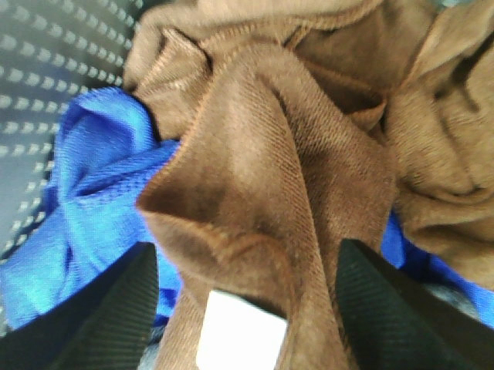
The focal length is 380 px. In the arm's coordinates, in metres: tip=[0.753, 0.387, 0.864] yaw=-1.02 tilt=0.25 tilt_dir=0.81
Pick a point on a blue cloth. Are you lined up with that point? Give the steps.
Blue cloth: at (93, 209)
Going straight down, the gripper lands at: (245, 266)
Gap right in the image ≈ -0.067 m
Gap up in the image ≈ 0.008 m
Image right, in the arm's axes = (cos(yaw), sin(yaw)) = (cos(-1.02), sin(-1.02)) = (0.523, -0.852)
Image up, in the arm's axes = (-sin(yaw), cos(yaw)) = (0.852, 0.523)
Move = gap right × image right + gap up × image up = -0.067 × (0.523, -0.852) + 0.008 × (0.852, 0.523) = (-0.028, 0.061) m
New position = tip + move = (0.753, 0.387) + (-0.028, 0.061) = (0.725, 0.448) m
Distance to move = √((-0.028)² + 0.061²) = 0.067 m
Lined up (within 0.02 m)? 0.067 ≥ 0.02, so no
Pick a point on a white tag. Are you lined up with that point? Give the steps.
White tag: at (240, 335)
Going straight down, the gripper lands at: (245, 266)
Gap right in the image ≈ -0.001 m
Gap up in the image ≈ -0.027 m
Image right, in the arm's axes = (cos(yaw), sin(yaw)) = (cos(-1.02), sin(-1.02)) = (0.523, -0.852)
Image up, in the arm's axes = (-sin(yaw), cos(yaw)) = (0.852, 0.523)
Move = gap right × image right + gap up × image up = -0.001 × (0.523, -0.852) + (-0.027) × (0.852, 0.523) = (-0.024, -0.013) m
New position = tip + move = (0.753, 0.387) + (-0.024, -0.013) = (0.729, 0.374) m
Distance to move = √((-0.024)² + (-0.013)²) = 0.027 m
Lined up (within 0.02 m)? 0.027 ≥ 0.02, so no
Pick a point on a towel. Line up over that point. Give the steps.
Towel: at (293, 154)
Going straight down, the gripper lands at: (245, 266)
Gap right in the image ≈ 0.016 m
Gap up in the image ≈ 0.034 m
Image right, in the arm's axes = (cos(yaw), sin(yaw)) = (cos(-1.02), sin(-1.02)) = (0.523, -0.852)
Image up, in the arm's axes = (-sin(yaw), cos(yaw)) = (0.852, 0.523)
Move = gap right × image right + gap up × image up = 0.016 × (0.523, -0.852) + 0.034 × (0.852, 0.523) = (0.037, 0.004) m
New position = tip + move = (0.753, 0.387) + (0.037, 0.004) = (0.790, 0.391) m
Distance to move = √(0.037² + 0.004²) = 0.037 m
Lined up before the move (within 0.02 m)? 0.037 ≥ 0.02, so no
